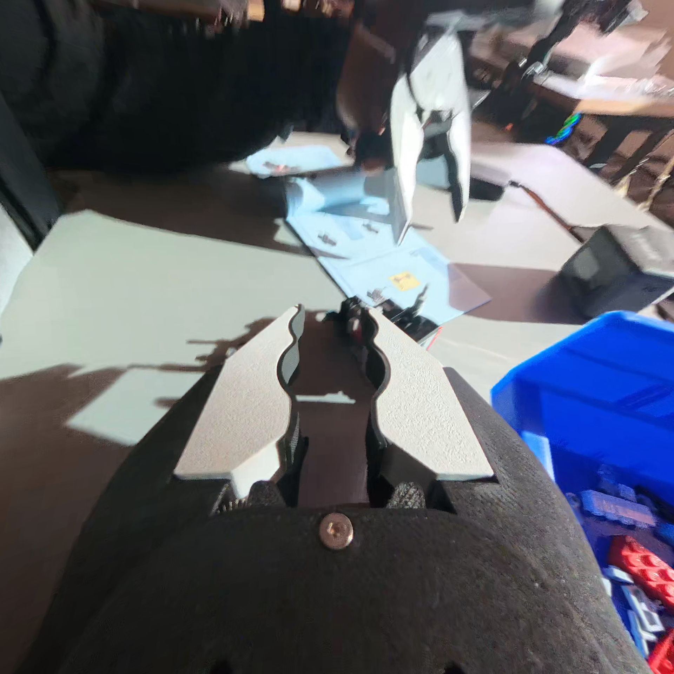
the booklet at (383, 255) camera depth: 29.7 centimeters
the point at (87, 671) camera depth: 3.6 centimeters
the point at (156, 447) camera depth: 6.8 centimeters
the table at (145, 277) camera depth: 24.7 centimeters
